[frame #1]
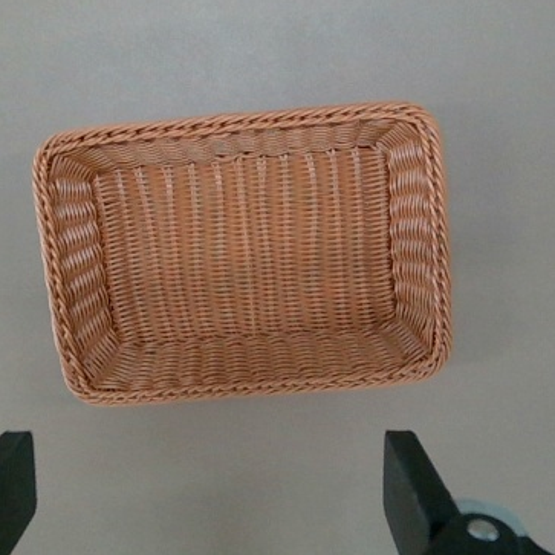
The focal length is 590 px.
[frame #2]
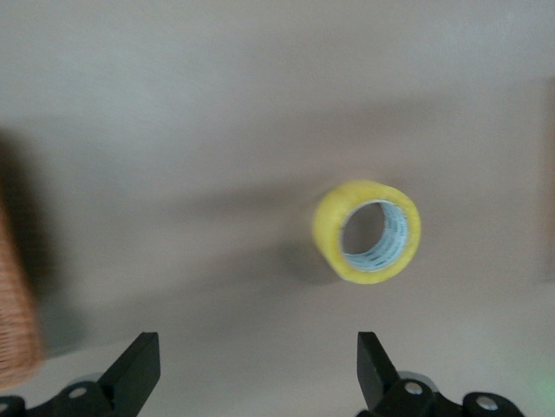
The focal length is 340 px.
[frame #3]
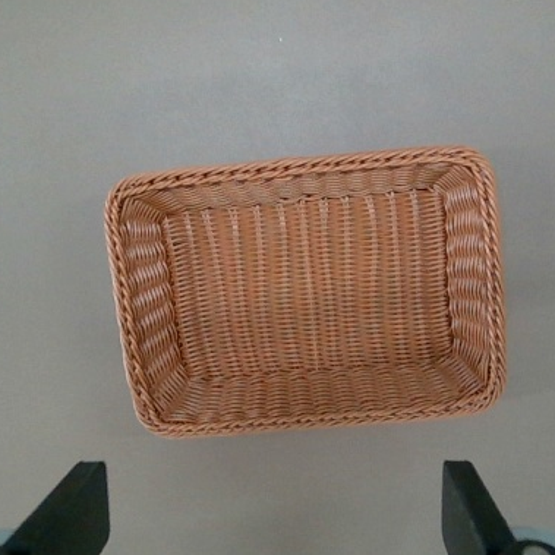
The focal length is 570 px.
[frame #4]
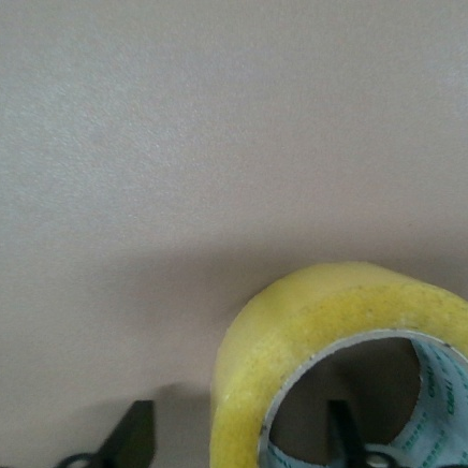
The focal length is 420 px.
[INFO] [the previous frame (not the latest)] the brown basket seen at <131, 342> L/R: Left.
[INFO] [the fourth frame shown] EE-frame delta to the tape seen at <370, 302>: Right 0.04 metres, then up 0.05 metres, then back 0.04 metres.
